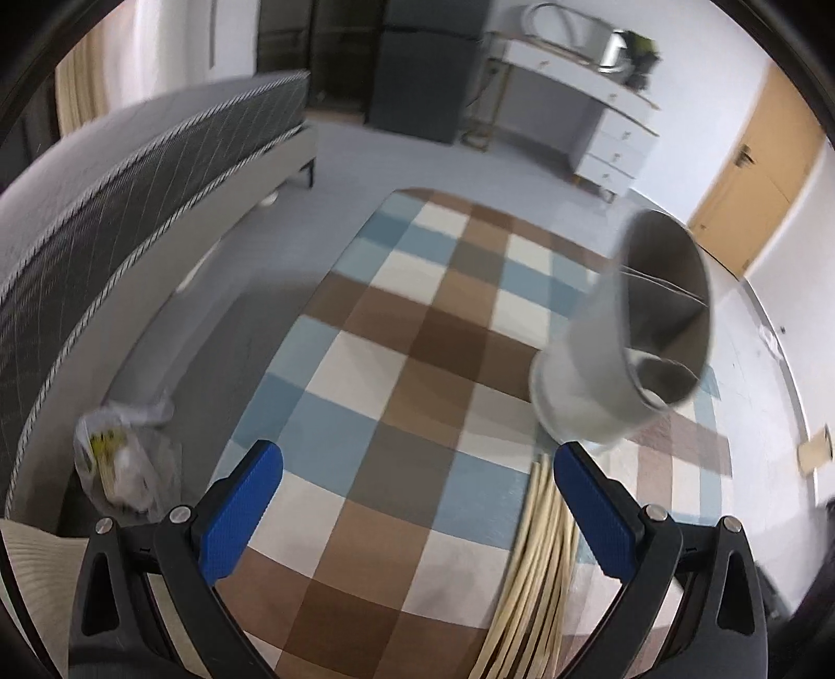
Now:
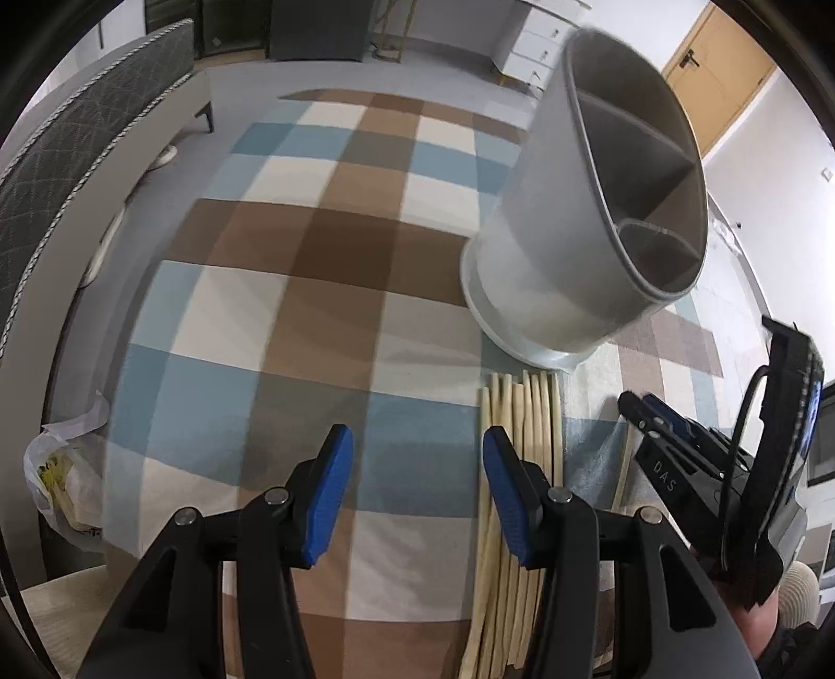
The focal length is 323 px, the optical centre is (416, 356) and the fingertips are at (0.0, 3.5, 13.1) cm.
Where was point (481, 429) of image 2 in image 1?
[529, 491]
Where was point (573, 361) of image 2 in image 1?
[600, 450]
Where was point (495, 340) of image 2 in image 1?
[547, 428]
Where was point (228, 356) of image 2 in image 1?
[355, 404]
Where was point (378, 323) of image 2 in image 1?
[468, 404]
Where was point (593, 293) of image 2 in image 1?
[617, 405]
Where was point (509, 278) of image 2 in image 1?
[563, 385]
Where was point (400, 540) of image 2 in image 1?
[456, 558]
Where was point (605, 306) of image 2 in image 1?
[625, 415]
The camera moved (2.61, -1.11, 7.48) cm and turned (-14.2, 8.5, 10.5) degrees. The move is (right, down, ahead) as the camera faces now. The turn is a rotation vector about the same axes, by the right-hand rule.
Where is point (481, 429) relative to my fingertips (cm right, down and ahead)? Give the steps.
Match in image 1: (529, 491)
Lens distortion: too large to triangulate
Depth: about 17.7 cm
Right of the camera: about 3.7 cm
Down from the camera: about 4.2 cm
Offset = (right, down, depth) - fingertips = (3.7, 4.2, 17.7) - (0.0, 3.5, 13.1) = (3.7, 0.7, 4.6) cm
Is that point where the fingertips would close? no
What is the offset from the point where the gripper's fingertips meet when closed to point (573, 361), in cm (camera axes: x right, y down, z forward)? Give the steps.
Match in image 1: (600, 450)
Lens distortion: too large to triangulate
Depth: about 18.8 cm
Right of the camera: about 10.0 cm
Down from the camera: about 0.3 cm
Offset = (right, down, depth) - fingertips = (10.0, 0.3, 18.8) - (0.0, 3.5, 13.1) = (10.0, -3.2, 5.7) cm
Is that point where the fingertips would close? no
